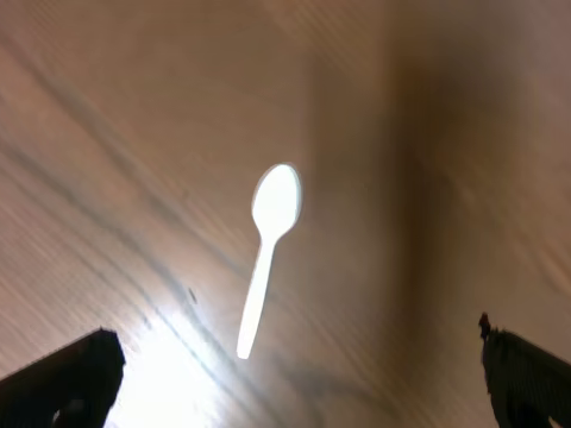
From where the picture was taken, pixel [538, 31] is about 362 millimetres away.
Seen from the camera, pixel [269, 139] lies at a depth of 345 millimetres.
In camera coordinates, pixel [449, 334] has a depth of 344 millimetres.
